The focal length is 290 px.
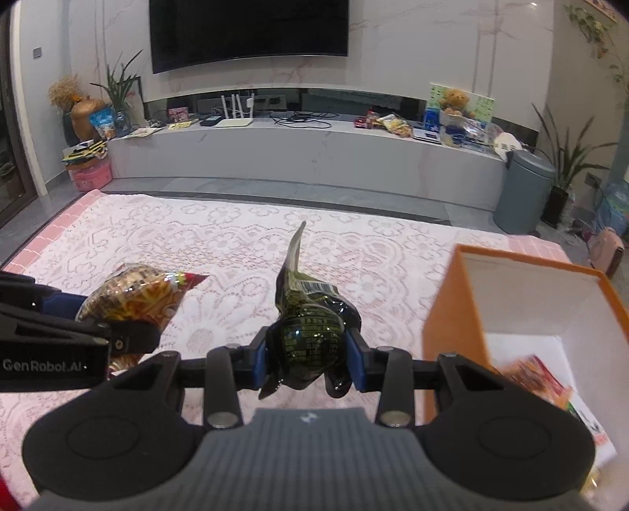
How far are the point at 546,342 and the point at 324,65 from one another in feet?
5.160

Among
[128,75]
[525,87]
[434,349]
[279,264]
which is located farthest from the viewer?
[128,75]

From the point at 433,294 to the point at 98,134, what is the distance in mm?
2265

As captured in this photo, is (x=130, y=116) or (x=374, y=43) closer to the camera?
(x=374, y=43)

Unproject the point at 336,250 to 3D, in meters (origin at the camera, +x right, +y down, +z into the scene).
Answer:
(0.035, -0.021, 0.409)

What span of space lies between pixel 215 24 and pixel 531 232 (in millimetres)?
1972

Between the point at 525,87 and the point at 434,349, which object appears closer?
the point at 434,349

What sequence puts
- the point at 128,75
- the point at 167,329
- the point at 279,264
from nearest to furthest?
the point at 167,329, the point at 279,264, the point at 128,75

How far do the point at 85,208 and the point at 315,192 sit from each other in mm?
1099

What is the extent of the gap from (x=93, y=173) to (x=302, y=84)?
1477 mm

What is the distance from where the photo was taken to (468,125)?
4.080 feet

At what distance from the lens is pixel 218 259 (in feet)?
1.282

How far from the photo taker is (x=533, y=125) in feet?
3.928

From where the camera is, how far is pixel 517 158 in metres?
1.047

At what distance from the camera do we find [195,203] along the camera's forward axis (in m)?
0.517

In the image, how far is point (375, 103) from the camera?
1.447 meters

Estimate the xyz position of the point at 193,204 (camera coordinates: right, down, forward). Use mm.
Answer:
(-221, -116, 513)

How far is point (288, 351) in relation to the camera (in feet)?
0.392

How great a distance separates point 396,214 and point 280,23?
1.142 metres

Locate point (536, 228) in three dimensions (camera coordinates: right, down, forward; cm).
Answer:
(123.4, -20.5, 125.7)

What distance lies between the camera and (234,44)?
1.202m

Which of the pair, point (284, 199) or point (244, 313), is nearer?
point (244, 313)

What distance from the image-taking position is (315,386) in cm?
25.0
